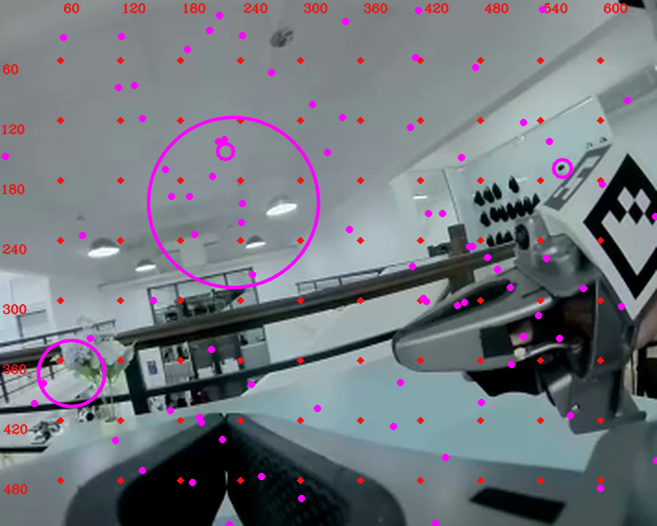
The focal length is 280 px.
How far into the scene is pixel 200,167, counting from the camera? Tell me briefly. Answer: Roughly 375 cm.
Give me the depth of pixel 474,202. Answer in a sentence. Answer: The depth is 465 cm.
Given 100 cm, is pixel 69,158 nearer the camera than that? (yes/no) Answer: no
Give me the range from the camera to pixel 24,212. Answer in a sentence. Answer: I'd estimate 232 cm.
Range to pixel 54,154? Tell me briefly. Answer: Approximately 219 cm.
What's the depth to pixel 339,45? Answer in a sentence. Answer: I'd say 260 cm.
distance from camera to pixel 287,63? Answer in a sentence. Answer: That's 265 cm.
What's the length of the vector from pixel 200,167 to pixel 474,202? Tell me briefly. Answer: ~436 cm
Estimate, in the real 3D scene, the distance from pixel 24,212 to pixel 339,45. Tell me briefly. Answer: Best guess: 456 cm.
